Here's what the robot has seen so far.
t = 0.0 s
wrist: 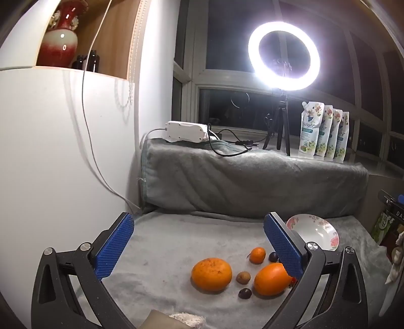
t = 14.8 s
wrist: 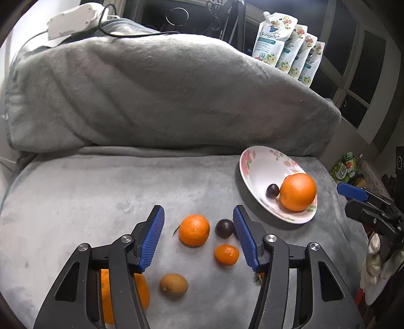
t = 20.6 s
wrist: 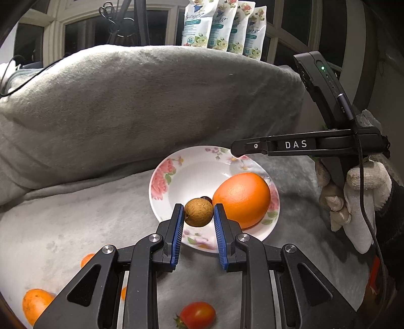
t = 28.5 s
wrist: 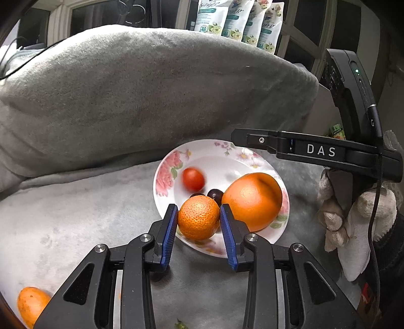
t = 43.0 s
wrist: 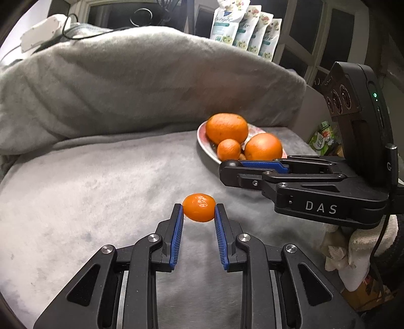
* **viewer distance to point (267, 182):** 0.106 metres
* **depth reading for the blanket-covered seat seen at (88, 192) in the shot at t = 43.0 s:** 0.166 metres
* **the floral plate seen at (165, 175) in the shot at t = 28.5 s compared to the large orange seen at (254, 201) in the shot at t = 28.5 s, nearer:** the large orange
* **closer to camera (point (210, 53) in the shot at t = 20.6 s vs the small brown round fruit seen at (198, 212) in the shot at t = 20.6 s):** the small brown round fruit seen at (198, 212) in the shot at t = 20.6 s
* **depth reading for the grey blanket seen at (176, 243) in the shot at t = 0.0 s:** 0.343 metres
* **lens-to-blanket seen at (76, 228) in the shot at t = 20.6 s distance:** 0.153 metres
